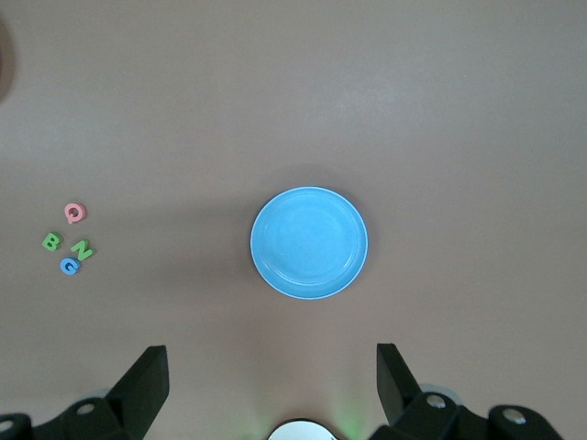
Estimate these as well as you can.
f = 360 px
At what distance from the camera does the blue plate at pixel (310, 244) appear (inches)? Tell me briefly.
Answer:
The camera sees the blue plate at pixel (310, 244) at a depth of 24.4 inches.
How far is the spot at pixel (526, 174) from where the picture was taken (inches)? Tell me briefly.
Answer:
In this image, the depth of the spot at pixel (526, 174) is roughly 23.0 inches.
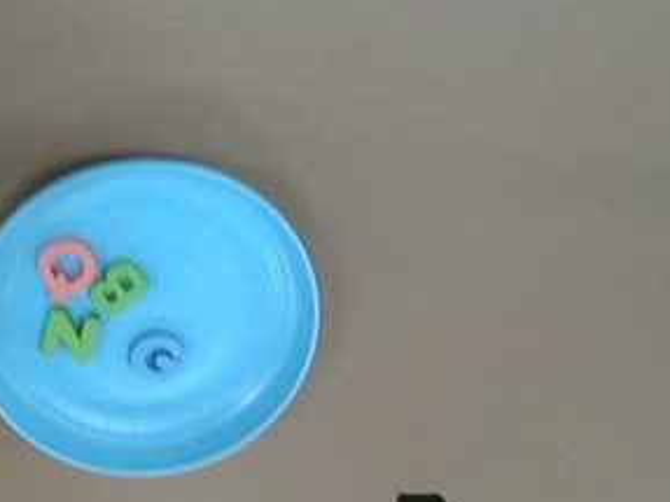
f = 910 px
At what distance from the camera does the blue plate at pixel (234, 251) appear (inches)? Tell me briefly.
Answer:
The camera sees the blue plate at pixel (234, 251) at a depth of 20.3 inches.
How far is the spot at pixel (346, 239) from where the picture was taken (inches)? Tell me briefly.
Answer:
In this image, the depth of the spot at pixel (346, 239) is roughly 21.2 inches.
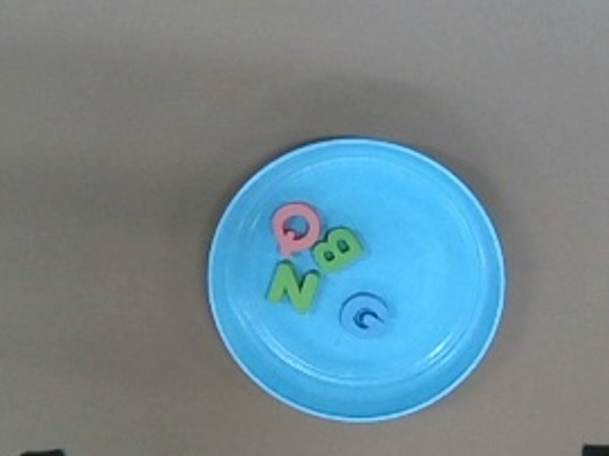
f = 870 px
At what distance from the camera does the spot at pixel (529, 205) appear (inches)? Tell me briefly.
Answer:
The camera sees the spot at pixel (529, 205) at a depth of 22.8 inches.
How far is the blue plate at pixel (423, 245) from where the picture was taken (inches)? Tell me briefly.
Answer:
In this image, the depth of the blue plate at pixel (423, 245) is roughly 23.2 inches.
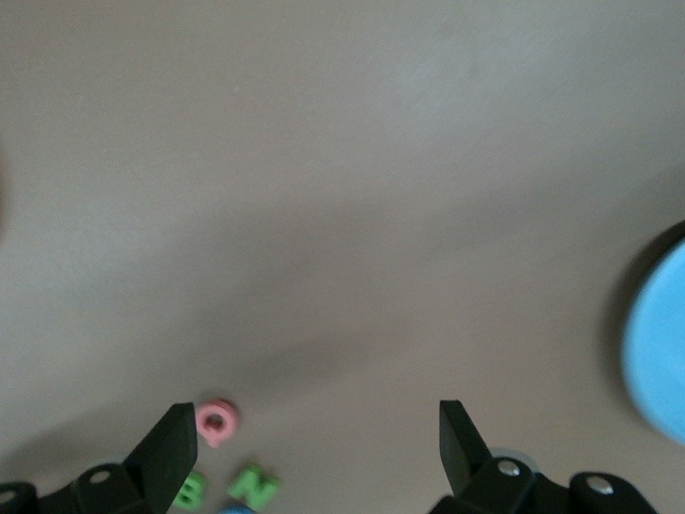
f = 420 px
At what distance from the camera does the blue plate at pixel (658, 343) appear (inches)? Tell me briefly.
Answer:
The camera sees the blue plate at pixel (658, 343) at a depth of 12.2 inches.
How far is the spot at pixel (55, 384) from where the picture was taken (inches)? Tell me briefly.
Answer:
In this image, the depth of the spot at pixel (55, 384) is roughly 13.2 inches.
